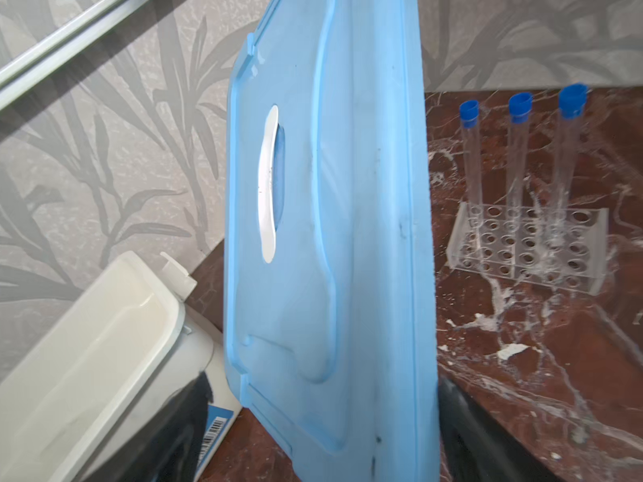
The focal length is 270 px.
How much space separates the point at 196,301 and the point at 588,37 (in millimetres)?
797

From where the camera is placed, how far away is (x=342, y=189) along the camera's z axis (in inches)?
4.75

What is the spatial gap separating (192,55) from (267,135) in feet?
1.570

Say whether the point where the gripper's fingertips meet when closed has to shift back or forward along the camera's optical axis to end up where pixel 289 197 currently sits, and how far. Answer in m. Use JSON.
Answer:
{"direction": "forward", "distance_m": 0.069}

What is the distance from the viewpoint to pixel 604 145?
343 millimetres

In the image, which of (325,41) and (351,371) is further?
(325,41)

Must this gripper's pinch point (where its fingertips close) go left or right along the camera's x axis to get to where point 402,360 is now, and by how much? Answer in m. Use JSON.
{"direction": "right", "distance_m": 0.026}

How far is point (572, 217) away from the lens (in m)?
0.312

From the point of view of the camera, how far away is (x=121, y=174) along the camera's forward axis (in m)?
0.512

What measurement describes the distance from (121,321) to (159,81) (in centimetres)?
40.6

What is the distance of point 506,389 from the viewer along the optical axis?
254mm

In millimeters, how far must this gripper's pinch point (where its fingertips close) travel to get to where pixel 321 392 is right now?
33

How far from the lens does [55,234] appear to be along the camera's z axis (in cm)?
47.7

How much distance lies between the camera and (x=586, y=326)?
0.831 feet

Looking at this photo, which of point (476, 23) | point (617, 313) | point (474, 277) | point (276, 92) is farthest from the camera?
point (476, 23)

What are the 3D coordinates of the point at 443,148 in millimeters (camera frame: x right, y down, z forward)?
(213, -151, 470)

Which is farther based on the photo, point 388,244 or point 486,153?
point 486,153

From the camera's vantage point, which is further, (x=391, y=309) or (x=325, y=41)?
(x=325, y=41)

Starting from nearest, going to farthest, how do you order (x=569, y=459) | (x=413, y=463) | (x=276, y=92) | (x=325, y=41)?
(x=413, y=463), (x=325, y=41), (x=276, y=92), (x=569, y=459)

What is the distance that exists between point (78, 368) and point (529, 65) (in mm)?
880

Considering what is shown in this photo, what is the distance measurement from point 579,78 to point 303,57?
1.887 ft

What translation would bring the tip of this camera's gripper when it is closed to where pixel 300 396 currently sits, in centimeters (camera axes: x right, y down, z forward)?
(-1.0, 2.5, 4.6)

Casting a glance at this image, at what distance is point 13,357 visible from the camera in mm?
491

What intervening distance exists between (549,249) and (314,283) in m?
0.309

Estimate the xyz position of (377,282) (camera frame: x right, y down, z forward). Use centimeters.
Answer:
(1.9, 1.3, 9.1)

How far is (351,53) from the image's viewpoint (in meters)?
0.117

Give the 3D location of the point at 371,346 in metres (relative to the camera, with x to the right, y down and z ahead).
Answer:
(0.017, 0.034, 0.092)
